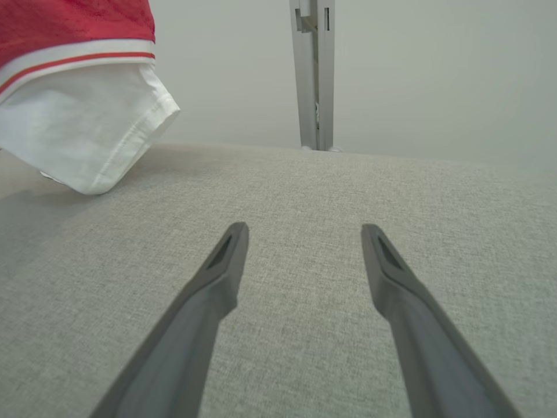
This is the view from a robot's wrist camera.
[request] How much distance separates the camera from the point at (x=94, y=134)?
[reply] Approx. 25.9 cm.
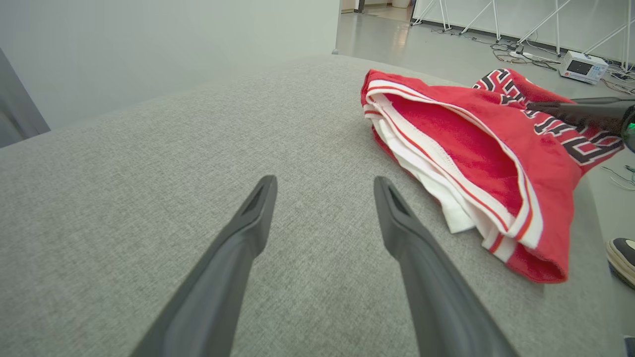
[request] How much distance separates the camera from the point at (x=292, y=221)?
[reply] Approx. 14.4 cm.
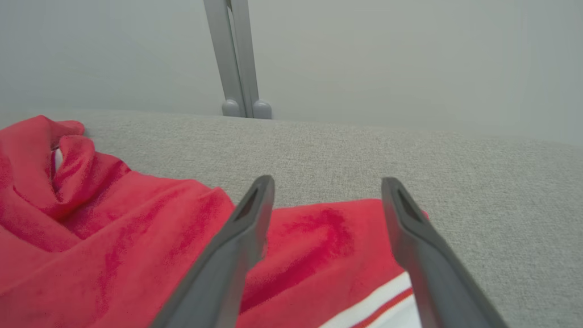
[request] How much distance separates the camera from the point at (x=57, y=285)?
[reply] Approx. 12.4 cm.
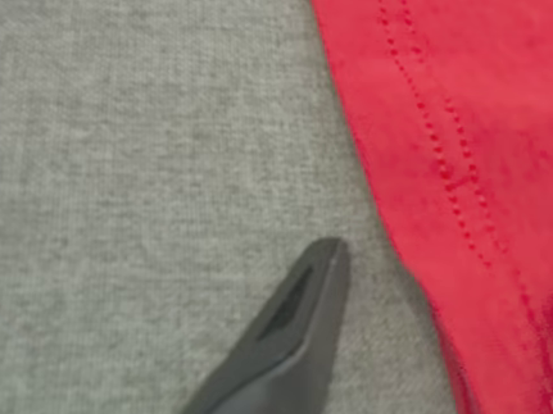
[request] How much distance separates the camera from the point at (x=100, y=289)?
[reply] Approx. 9.3 cm.
